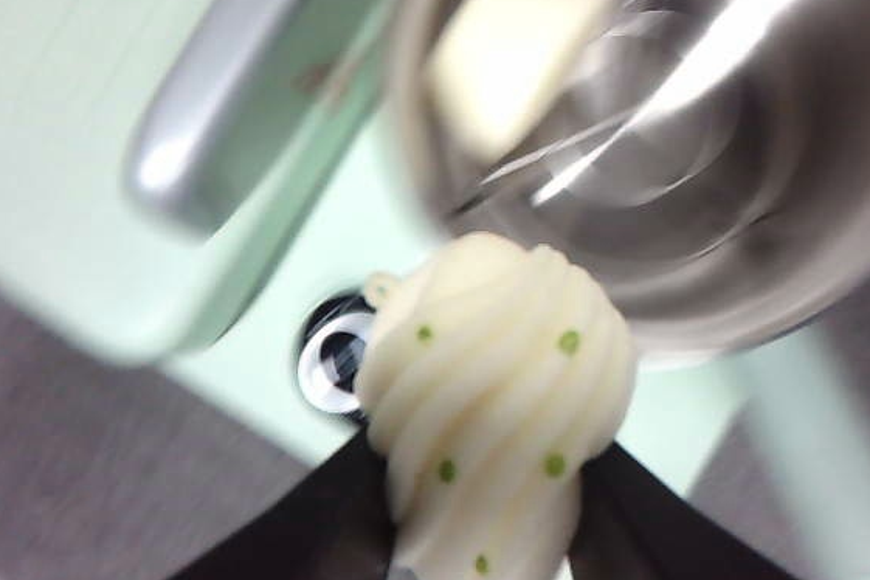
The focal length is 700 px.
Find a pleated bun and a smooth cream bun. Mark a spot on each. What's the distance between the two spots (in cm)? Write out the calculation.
Pleated bun: at (492, 410), depth: about 10.1 cm
Smooth cream bun: at (512, 37), depth: about 19.7 cm
Offset across the image: about 8.5 cm
Depth offset = 19.7 - 10.1 = 9.6 cm
Straight-line distance = sqrt(offset across the image^2 + depth offset^2) = sqrt(8.5^2 + 9.6^2) = 12.8 cm
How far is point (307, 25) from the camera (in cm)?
22.3
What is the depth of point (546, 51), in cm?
19.7
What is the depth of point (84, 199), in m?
0.237
